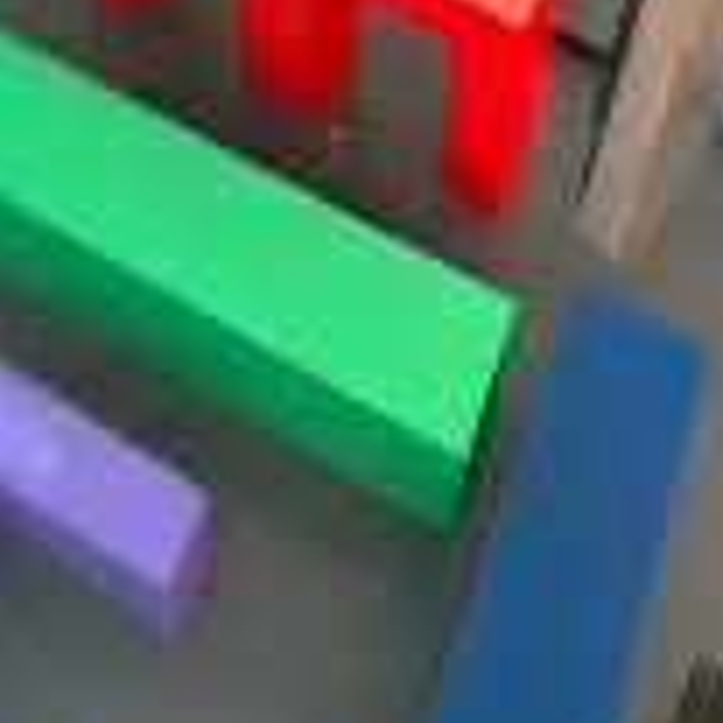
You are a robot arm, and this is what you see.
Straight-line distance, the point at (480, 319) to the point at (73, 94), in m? 0.126m
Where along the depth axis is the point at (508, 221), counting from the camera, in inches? 13.5in
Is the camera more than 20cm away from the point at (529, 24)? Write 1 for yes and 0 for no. 1
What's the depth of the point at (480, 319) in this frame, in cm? 28.6cm
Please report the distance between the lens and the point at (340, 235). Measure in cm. 29.5cm
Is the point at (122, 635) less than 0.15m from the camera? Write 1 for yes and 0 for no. 0
